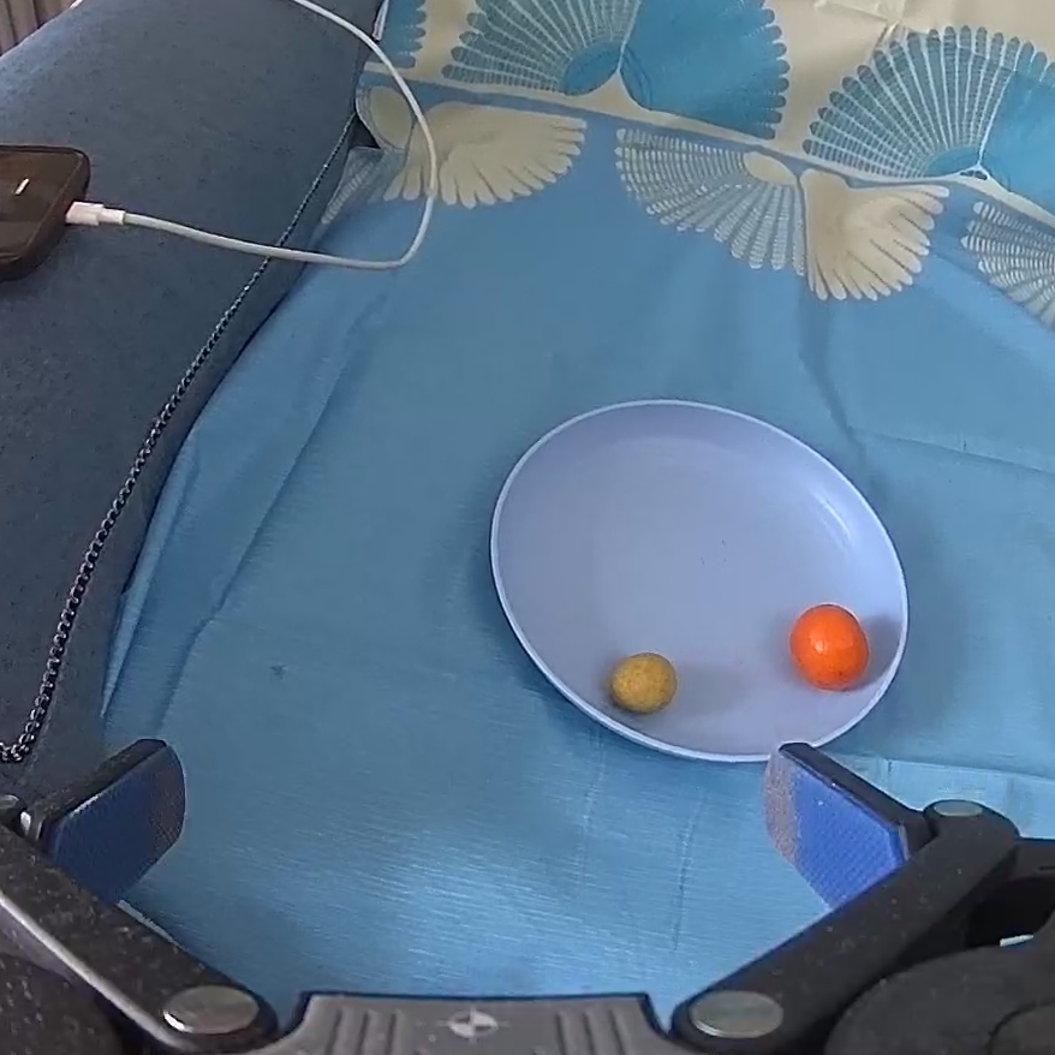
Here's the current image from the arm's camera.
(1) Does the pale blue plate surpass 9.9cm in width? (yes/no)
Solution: Yes
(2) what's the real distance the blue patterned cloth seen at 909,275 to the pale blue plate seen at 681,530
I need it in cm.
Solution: 30.8cm
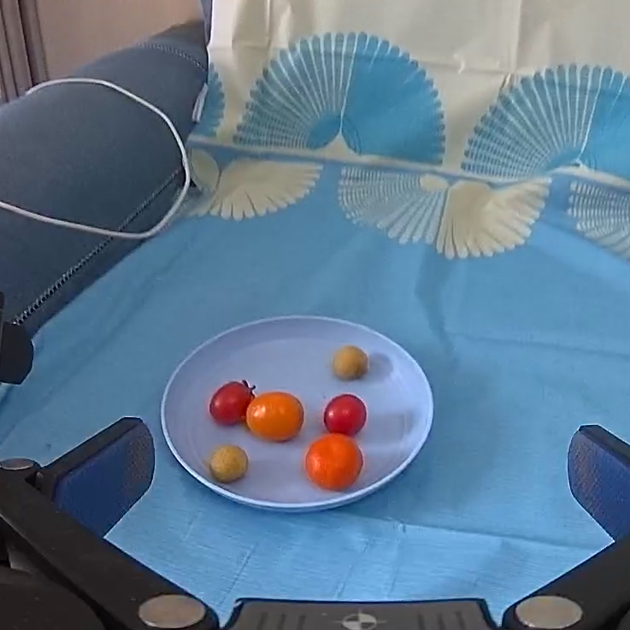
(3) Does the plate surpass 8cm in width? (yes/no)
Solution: Yes
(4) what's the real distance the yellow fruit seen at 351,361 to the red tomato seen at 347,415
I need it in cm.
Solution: 7.0cm
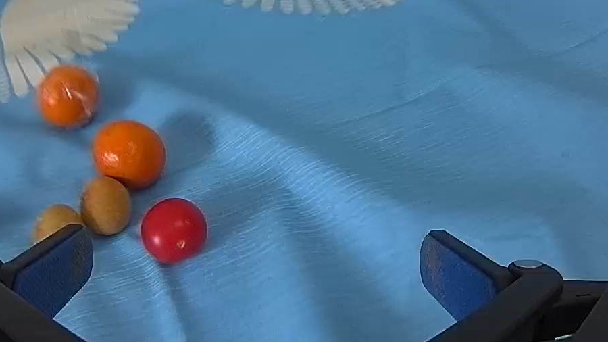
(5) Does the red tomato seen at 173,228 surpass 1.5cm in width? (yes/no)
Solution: Yes
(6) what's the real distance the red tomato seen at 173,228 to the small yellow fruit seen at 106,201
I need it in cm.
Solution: 4.0cm
